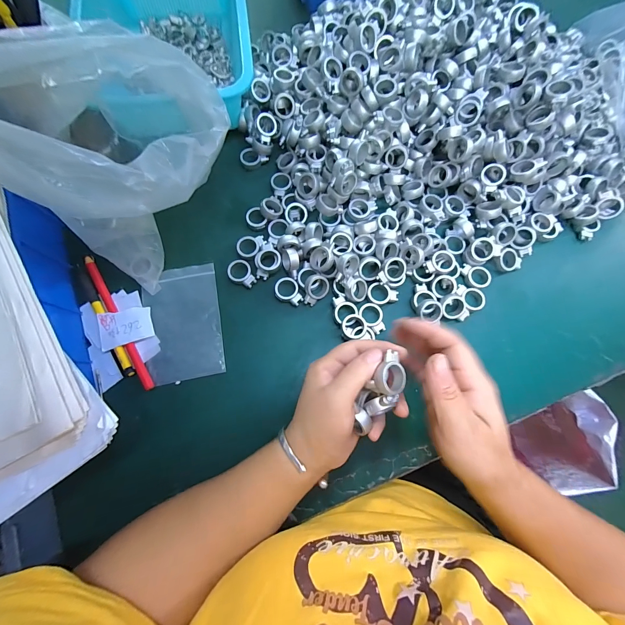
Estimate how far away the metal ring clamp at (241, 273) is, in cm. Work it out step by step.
Opposite edges: (227, 276), (255, 276)
True size across the line of sight ≈ 3.1 cm
Apparent size = 255 − 227 = 28 px
Focal length ≈ 290 px
Distance = focal length × true size / apparent size = 290 × 3.1 / 28 = 32.1 cm
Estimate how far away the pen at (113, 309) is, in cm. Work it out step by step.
Opposite edges: (85, 256), (151, 390)
True size across the line of sight ≈ 15.6 cm
Apparent size = √((151 − 85)² + (390 − 256)²) = 149 px
Distance = focal length × true size / apparent size = 290 × 15.6 / 149 = 30.4 cm
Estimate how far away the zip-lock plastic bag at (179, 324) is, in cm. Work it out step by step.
Opposite edges: (174, 269), (187, 380)
True size across the line of sight ≈ 12.1 cm
Apparent size = √((187 − 174)² + (380 − 269)²) = 112 px
Distance = focal length × true size / apparent size = 290 × 12.1 / 112 = 31.3 cm
